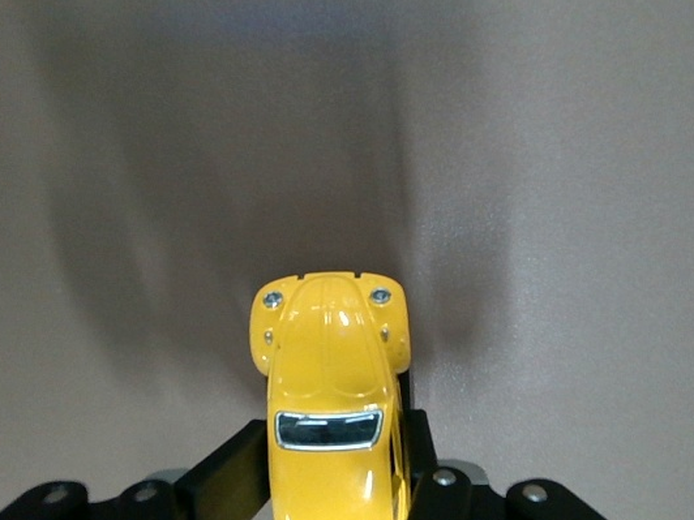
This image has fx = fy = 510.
Comparing how far the yellow beetle car at (329, 421) and the spot at (583, 316) are from the camera, the nearer is the yellow beetle car at (329, 421).
Taking depth into account, the spot at (424, 482) and the yellow beetle car at (329, 421) are 3.1cm apart.
From the viewpoint of this photo, the spot at (471, 149) is 14.5cm away.
The distance between the camera and the spot at (424, 482) comes out to 11.4cm.
The estimated depth of the spot at (622, 292) from the camera is 15.2cm.
Measured from the camera, the farther of the spot at (663, 372) and the spot at (367, 434) is the spot at (663, 372).
